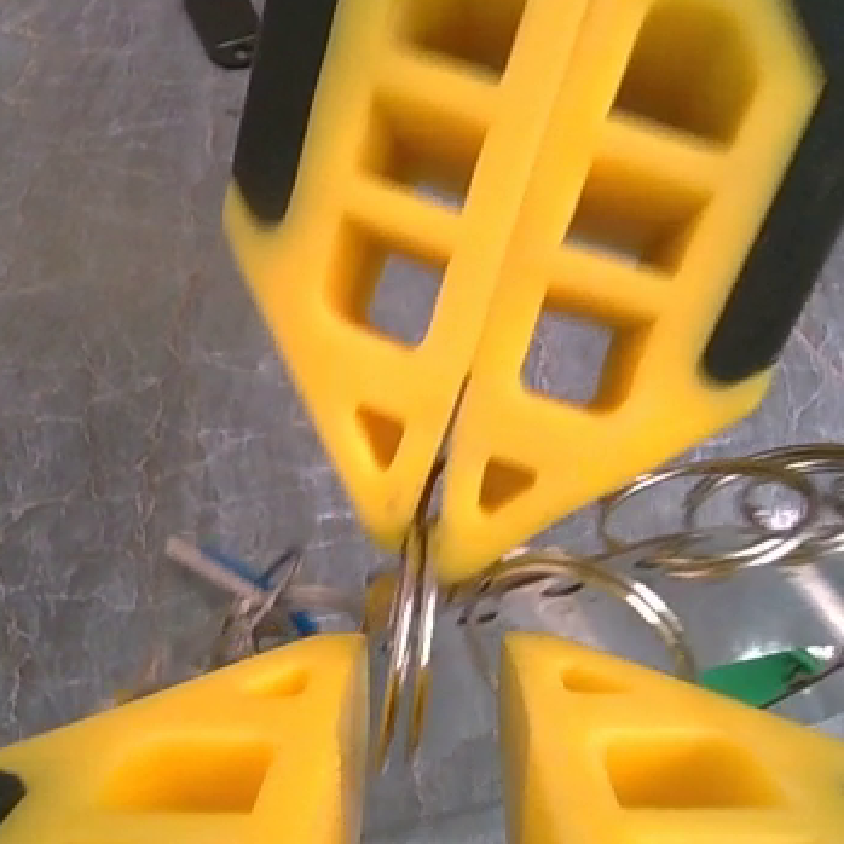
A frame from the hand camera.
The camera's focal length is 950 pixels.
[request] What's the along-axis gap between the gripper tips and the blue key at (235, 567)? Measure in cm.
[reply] The blue key at (235, 567) is 12.4 centimetres ahead.
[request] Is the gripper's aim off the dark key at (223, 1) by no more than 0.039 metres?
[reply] No.
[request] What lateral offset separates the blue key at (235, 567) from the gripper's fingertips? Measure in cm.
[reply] About 5.1 centimetres left.
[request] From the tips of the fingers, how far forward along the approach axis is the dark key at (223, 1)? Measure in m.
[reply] Estimated 0.293 metres.
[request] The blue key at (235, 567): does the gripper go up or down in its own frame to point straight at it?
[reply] It's down in the gripper's frame.
